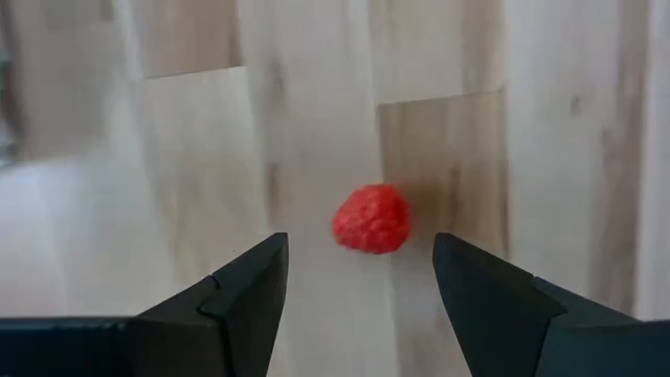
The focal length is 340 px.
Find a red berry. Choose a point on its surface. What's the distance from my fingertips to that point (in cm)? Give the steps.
Where the fingertips would meet: at (368, 250), depth ≈ 11.0 cm
Red berry: at (371, 219), depth ≈ 10.6 cm
Forward = object depth - fingertip depth = 10.6 - 11.0 = -0.4 cm
Right of the fingertips ≈ 0.0 cm
Down from the fingertips ≈ -1.0 cm
Total distance = √(forward² + right² + down²) = √((-0.4)² + 0.0² + (-1.0)²) = 1.1 cm
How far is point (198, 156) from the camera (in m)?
0.126
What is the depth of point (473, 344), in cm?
8.3
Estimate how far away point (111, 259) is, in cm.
13.6
